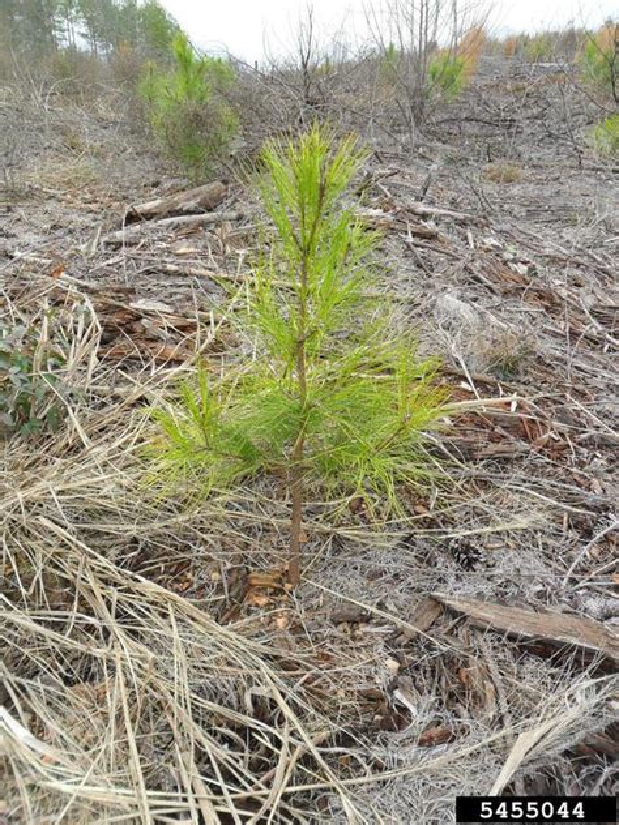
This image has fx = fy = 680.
For this image, determine the depth of the cut wood piece located at (169, 225). Answer in a sentence.
Answer: The cut wood piece located at (169, 225) has a depth from the camera of 3.69 meters.
